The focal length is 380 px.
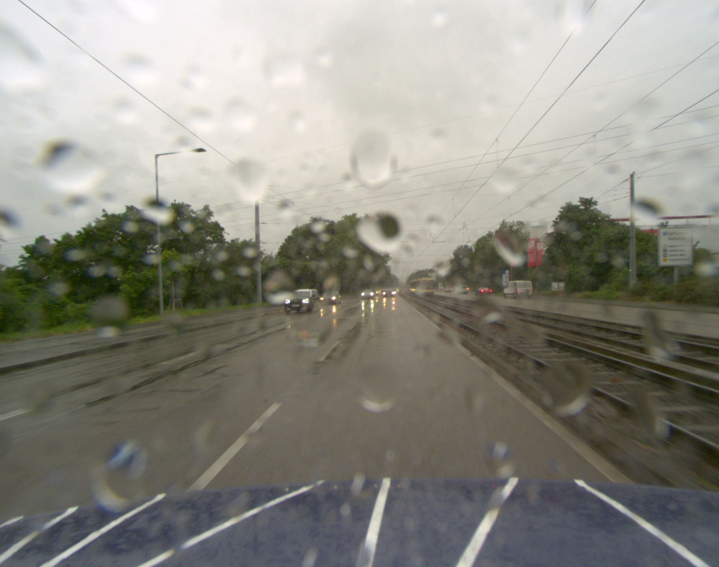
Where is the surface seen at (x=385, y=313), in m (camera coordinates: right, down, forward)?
(1.70, 1.86, 23.10)

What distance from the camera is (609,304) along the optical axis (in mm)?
29787

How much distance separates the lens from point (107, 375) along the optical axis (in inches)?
324

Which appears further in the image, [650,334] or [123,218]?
[123,218]

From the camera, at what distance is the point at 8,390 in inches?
289

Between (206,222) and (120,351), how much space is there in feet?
74.0

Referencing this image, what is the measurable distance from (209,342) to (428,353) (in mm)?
7530

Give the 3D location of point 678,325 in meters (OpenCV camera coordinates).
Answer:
(12.92, 1.72, 14.16)

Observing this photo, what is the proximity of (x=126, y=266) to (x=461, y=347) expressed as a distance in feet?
75.8

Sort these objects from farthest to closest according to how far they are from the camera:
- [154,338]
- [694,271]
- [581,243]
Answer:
[581,243] → [694,271] → [154,338]

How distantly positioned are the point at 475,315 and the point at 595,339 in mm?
10115

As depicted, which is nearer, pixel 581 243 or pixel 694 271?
pixel 694 271

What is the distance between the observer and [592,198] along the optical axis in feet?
174

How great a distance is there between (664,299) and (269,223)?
33.9 meters

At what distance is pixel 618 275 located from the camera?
116ft

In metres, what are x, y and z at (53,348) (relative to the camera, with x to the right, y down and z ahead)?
(-8.76, 1.88, 11.53)

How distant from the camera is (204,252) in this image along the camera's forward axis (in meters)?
31.8

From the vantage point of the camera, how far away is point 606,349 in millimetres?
9512

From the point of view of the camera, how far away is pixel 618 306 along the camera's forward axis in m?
28.2

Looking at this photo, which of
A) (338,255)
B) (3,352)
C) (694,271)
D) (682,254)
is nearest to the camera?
(3,352)

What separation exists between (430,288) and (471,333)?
4966 cm

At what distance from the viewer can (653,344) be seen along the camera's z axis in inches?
390
